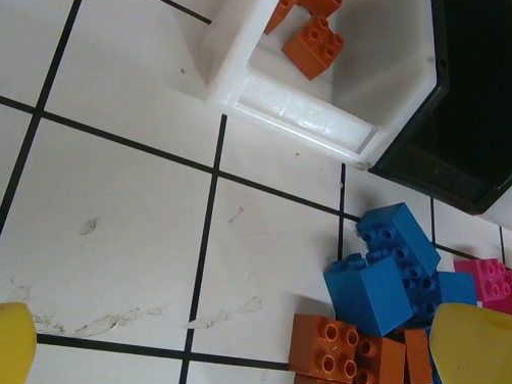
1. How far is the orange brick at (380, 354) displaced vertically from the end effector's aim, in the end effector frame? Report lengths in cm. Round it. Tell me briefly.
Target offset 12 cm down.
2. Does reaching the orange-brown lego at (323, 342) mean moving the hand left or right? Answer in a sentence.
I'm going with right.
3. What's the vertical misalignment between the gripper heading and the orange-brown lego at (323, 342), seen in the wrist cam? Report lengths in cm. Round it. Tell me briefly.
11 cm down in the tool frame.
4. How big is the sideways gap from the hand to the orange brick at (380, 354), and which way? Report lengths in cm. Round it. Tell me briefly.
8 cm to the right.
5. How far must you still advance to be level with the orange-brown lego at (323, 342)? Report lengths in cm. Round it. Tell me briefly.
About 9 cm.
